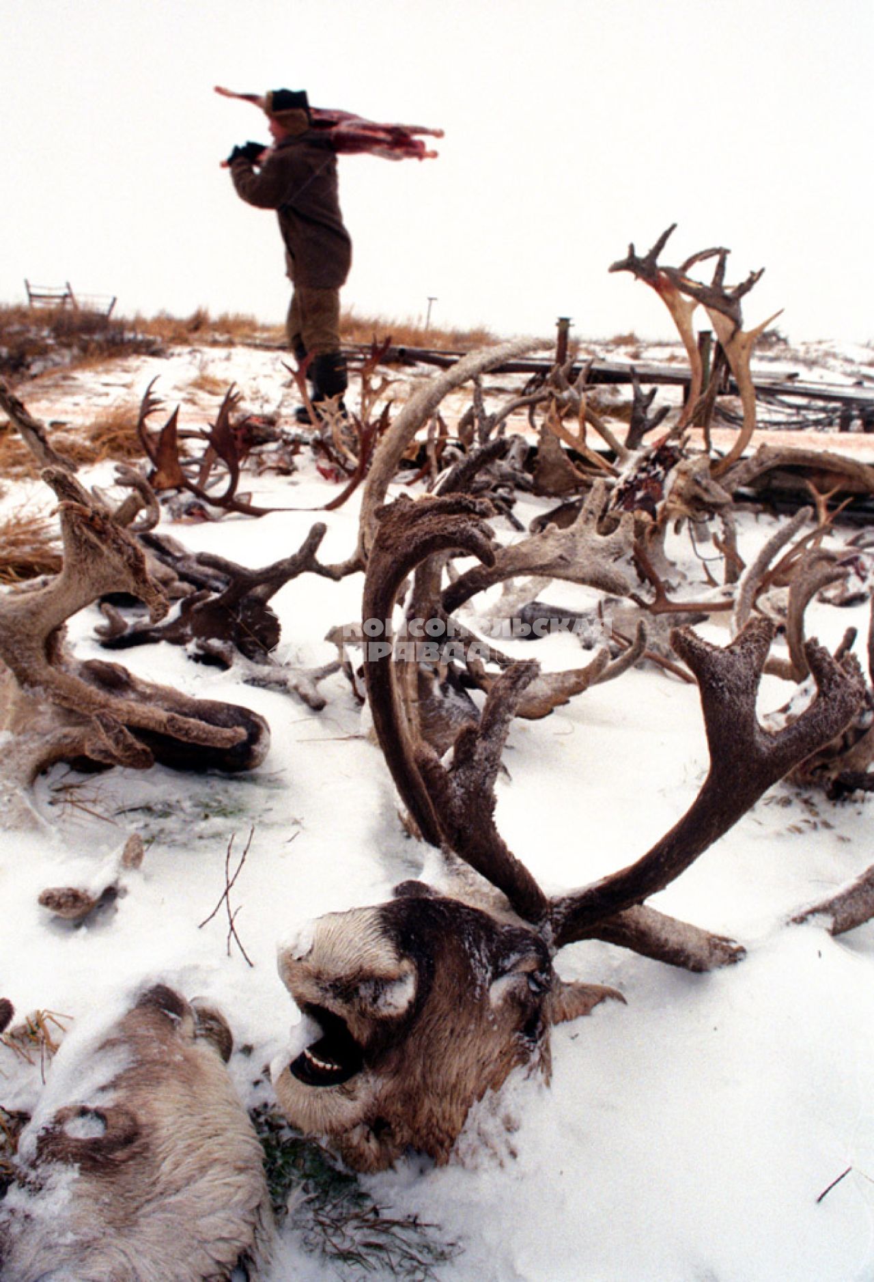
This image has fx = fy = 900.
what length is the man carrying carcass near (313, 213) Answer: roughly 1.72 m
Say the depth of the man carrying carcass near (313, 213). Answer: roughly 4.67 m
